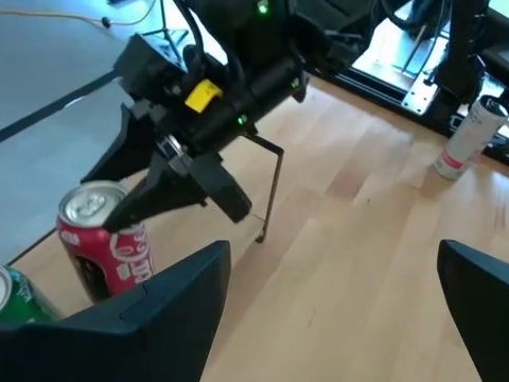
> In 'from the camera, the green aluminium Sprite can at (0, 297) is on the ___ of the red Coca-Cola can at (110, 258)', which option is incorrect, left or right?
Right
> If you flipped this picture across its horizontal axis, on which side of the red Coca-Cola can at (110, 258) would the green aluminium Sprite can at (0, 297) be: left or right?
Left
